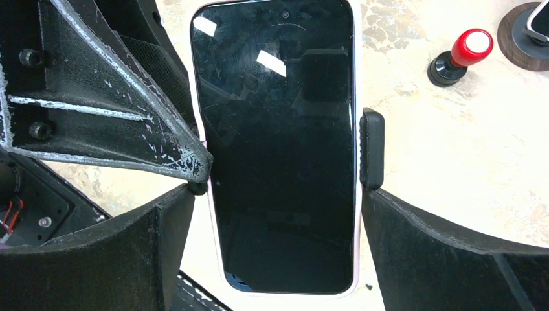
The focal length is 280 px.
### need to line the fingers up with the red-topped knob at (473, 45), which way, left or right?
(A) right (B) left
A

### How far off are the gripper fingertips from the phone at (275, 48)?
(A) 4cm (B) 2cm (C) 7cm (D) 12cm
C

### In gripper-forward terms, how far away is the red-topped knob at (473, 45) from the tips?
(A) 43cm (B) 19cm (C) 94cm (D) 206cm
B

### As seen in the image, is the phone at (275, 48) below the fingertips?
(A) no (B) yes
A

